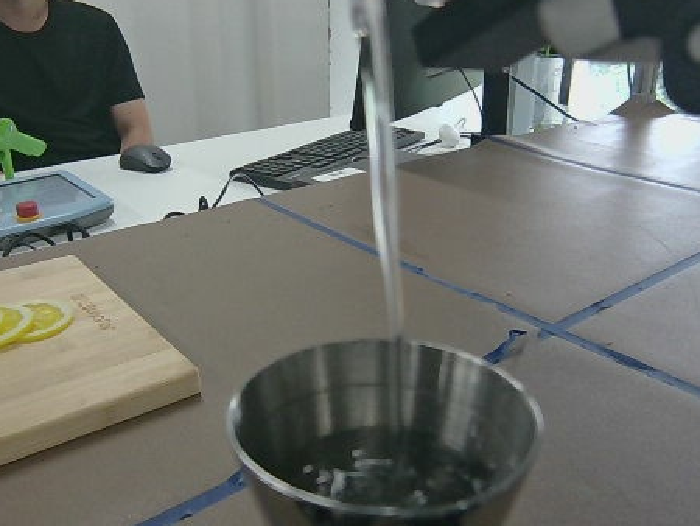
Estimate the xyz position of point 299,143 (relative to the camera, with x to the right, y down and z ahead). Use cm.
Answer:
(-10.2, -24.1, 145.7)

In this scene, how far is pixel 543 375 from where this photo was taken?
470 mm

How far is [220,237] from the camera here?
69.9 centimetres

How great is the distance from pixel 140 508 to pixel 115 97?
1513 millimetres

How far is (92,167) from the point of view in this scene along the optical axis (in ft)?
4.316

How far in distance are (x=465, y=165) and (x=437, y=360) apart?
2.721ft

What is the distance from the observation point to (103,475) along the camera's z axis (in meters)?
0.376

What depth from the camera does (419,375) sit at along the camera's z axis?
0.134 metres

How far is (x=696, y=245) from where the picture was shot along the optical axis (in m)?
0.684

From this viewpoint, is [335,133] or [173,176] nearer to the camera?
[173,176]

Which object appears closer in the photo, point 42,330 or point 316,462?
point 316,462

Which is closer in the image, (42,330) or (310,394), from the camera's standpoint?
(310,394)

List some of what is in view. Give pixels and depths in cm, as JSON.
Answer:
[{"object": "operator", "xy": [30, 50], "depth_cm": 159.3}, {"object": "jigger", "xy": [389, 486], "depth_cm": 12.9}]

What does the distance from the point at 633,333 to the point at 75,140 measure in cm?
145.5

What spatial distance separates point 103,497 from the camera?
360mm

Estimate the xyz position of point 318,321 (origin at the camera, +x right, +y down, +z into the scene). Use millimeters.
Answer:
(-24, 43, 539)

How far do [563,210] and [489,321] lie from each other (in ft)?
0.923

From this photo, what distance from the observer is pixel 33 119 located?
160.9 centimetres
